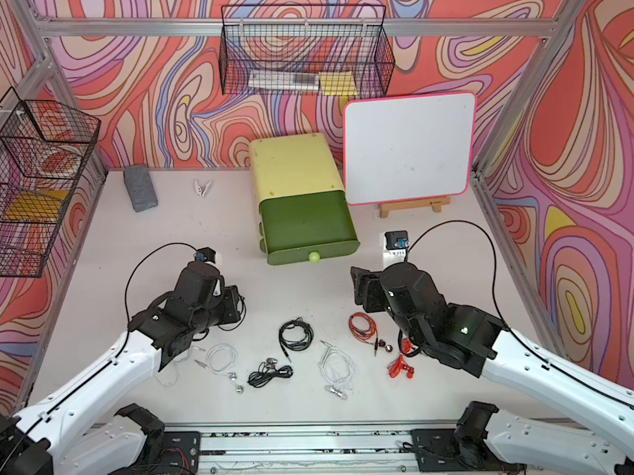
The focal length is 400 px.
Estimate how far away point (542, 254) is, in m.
0.993
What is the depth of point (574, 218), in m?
0.878
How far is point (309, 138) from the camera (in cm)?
97.9
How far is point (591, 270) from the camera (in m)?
0.830
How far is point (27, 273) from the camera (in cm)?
69.7
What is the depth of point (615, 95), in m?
0.768
